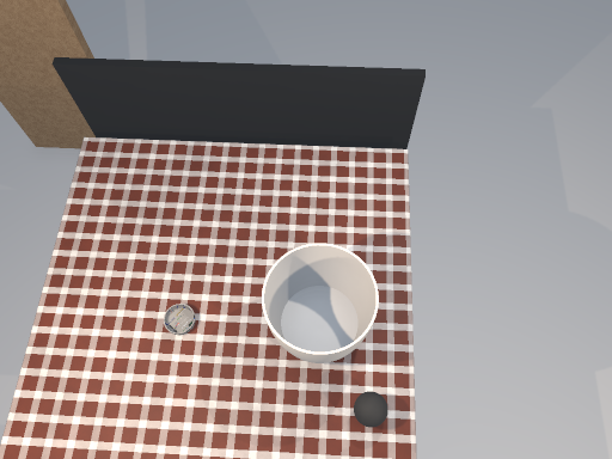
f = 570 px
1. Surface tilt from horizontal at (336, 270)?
approx. 81 deg
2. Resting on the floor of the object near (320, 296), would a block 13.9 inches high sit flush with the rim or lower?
no
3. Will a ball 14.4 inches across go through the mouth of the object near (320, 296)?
no
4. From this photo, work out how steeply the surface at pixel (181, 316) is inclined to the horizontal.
approx. 1 deg
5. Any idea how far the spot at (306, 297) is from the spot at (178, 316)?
approx. 11.0 inches
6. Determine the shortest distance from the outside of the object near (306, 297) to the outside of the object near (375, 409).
approx. 3.1 inches
